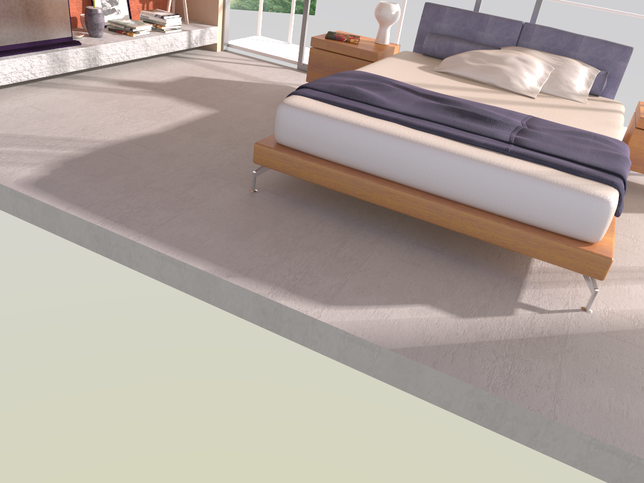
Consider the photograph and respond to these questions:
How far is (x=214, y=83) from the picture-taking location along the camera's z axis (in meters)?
5.18

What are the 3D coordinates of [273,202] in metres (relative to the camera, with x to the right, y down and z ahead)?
(-0.29, -0.23, 3.28)

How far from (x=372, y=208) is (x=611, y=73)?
2.41 m

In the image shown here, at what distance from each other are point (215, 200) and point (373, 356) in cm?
138

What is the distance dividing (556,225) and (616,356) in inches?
25.4

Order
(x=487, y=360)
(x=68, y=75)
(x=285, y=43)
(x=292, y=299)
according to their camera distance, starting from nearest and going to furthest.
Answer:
(x=487, y=360)
(x=292, y=299)
(x=68, y=75)
(x=285, y=43)

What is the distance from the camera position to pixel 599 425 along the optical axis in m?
2.08

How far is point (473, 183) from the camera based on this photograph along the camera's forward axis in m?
2.76

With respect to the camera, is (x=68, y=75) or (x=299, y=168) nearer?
(x=299, y=168)

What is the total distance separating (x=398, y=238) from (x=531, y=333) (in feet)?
2.94

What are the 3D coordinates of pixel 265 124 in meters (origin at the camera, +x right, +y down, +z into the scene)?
(-0.45, -0.93, 4.41)

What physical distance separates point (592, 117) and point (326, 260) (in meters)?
2.19

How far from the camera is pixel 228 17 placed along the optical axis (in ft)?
20.2

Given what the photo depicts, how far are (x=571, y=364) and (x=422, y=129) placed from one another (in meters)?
1.37

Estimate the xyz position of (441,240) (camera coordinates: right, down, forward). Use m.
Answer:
(0.68, -0.01, 3.15)

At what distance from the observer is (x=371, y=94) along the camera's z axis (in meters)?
3.29

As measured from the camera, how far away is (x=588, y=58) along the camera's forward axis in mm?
4348

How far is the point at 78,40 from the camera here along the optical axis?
188 inches

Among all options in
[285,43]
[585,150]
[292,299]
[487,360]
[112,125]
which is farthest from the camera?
[285,43]

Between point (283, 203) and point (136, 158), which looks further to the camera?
point (136, 158)

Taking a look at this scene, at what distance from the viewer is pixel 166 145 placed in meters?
3.78

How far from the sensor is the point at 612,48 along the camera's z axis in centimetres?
427

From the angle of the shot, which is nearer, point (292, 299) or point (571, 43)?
point (292, 299)
